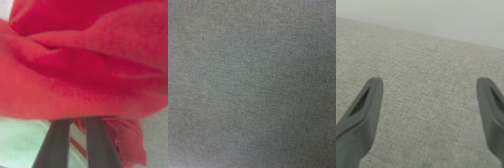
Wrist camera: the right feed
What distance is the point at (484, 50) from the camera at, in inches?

Its depth is about 10.2in.

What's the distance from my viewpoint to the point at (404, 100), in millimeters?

About 162mm.

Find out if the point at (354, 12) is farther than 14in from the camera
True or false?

True

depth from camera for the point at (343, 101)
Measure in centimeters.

Estimated at 15.8cm.

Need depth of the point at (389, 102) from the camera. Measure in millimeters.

Depth: 159mm.

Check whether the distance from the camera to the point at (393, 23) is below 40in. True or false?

True

